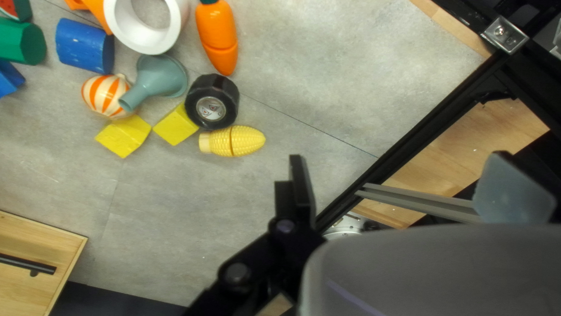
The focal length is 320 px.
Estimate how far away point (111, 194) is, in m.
0.482
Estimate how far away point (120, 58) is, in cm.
32.9
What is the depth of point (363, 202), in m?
0.468
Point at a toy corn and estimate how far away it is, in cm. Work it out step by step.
Pixel: (234, 141)
Edge pixels: (198, 141), (265, 141)
Span in pixels = 265 - 198 = 67 px
Real span ≈ 7.9 cm
Distance = focal length × real span / span in pixels = 320 × 7.9 / 67 = 37.7 cm
